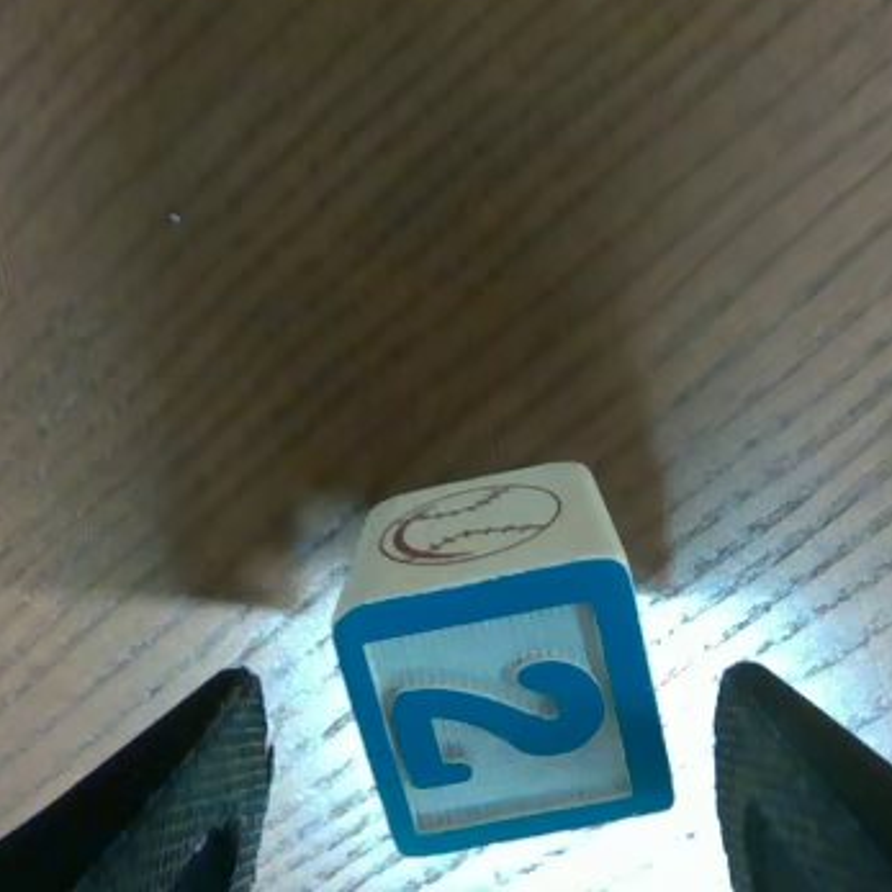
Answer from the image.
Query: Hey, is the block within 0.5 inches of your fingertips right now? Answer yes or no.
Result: No
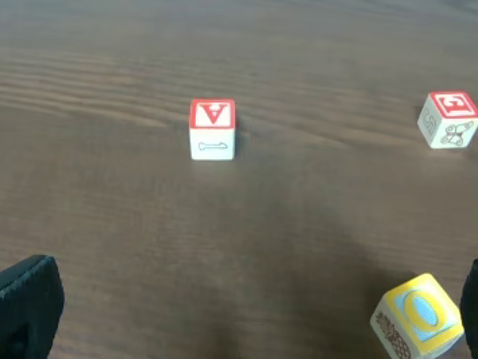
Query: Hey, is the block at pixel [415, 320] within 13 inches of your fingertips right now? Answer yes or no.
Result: Yes
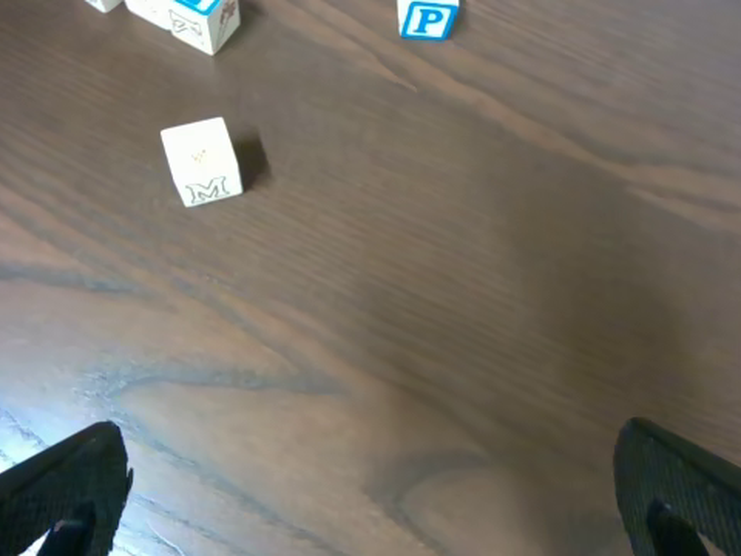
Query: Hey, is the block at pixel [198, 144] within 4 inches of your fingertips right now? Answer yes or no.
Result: No
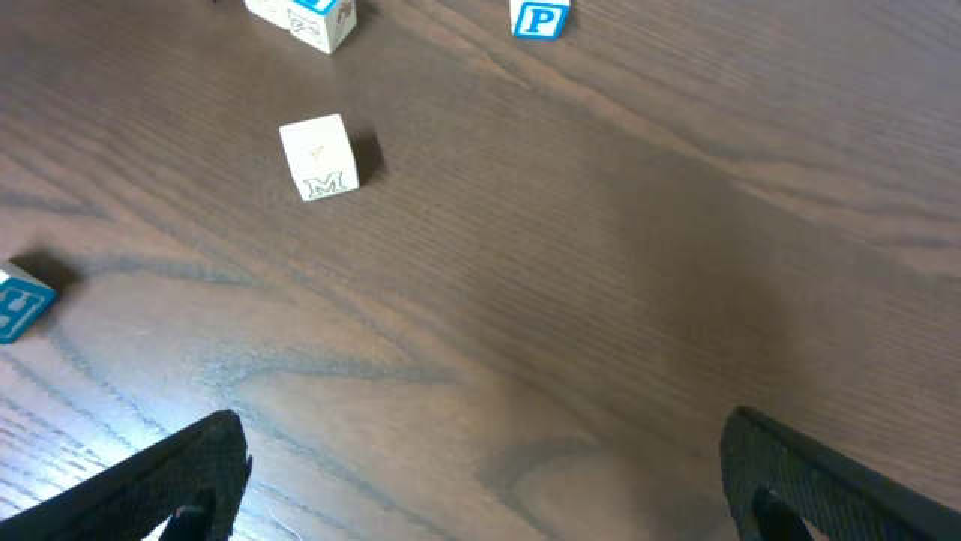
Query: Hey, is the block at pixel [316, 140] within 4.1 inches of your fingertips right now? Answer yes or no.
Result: No
